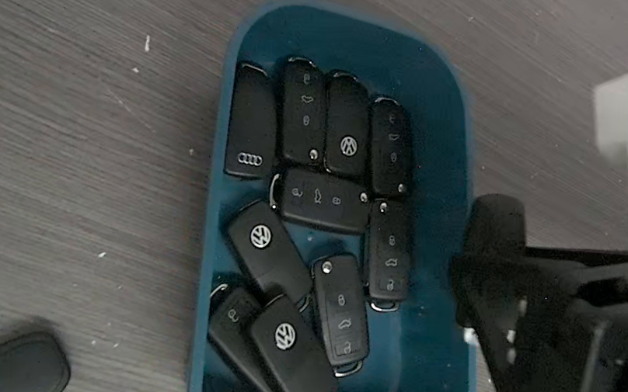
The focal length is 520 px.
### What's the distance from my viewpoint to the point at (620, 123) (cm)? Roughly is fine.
18cm

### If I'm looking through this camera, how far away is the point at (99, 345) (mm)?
291mm

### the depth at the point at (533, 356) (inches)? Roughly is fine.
8in

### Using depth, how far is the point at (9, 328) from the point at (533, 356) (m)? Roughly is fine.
0.25m

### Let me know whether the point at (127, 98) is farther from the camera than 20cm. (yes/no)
yes

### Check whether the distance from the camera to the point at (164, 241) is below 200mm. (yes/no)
no

